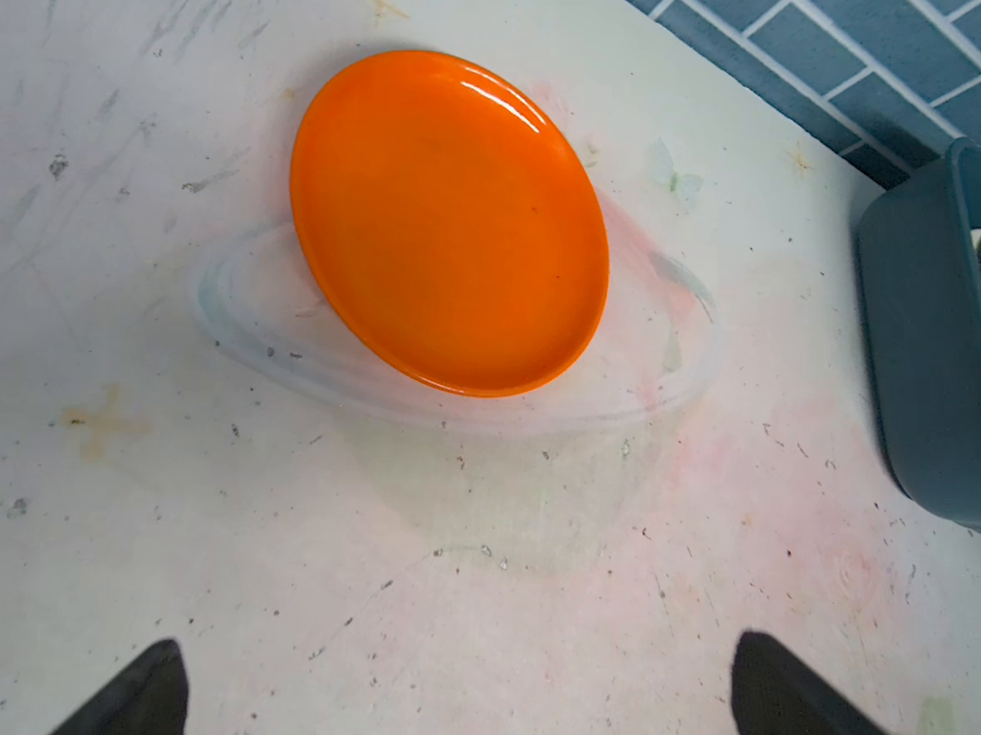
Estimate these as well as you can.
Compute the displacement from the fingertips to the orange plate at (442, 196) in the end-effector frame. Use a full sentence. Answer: Reaching the orange plate means the fingers travel 0.004 metres to the left, 0.027 metres up and 0.193 metres forward.
